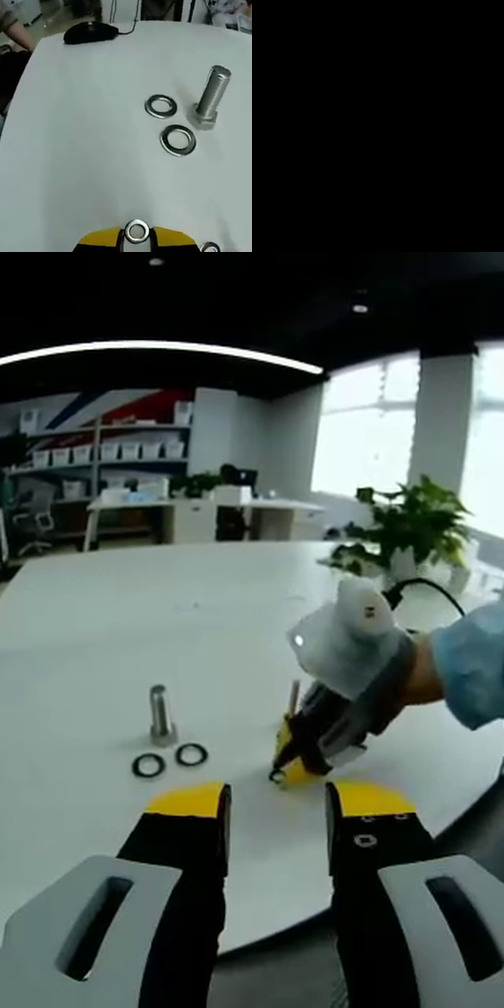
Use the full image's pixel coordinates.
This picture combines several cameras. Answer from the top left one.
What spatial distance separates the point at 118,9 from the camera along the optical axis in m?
1.560

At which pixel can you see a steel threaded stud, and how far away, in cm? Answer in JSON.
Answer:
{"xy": [214, 95], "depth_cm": 14.5}

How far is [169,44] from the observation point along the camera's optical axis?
30.5 cm

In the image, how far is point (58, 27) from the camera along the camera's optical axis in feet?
8.621

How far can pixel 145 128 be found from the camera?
17.5 centimetres

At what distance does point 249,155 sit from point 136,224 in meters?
0.139

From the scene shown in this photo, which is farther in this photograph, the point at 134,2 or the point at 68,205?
the point at 134,2

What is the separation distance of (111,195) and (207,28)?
50.2cm

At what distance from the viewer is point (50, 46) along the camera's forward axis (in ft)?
1.090

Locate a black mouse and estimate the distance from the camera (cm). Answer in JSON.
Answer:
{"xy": [90, 32], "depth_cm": 30.3}

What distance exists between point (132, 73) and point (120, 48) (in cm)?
8.7

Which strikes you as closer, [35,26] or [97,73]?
[97,73]

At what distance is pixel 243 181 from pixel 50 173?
0.613ft

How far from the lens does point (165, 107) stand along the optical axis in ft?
0.633

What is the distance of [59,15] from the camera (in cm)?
310.1

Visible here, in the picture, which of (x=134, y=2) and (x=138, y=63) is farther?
(x=134, y=2)

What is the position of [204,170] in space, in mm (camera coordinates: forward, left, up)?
(144, -73, -39)

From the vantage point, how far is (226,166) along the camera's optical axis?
0.145 m

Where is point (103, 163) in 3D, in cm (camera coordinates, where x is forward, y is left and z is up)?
(15.2, 2.0, -3.4)

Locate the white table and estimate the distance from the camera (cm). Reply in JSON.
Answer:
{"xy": [69, 169], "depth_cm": 14.9}
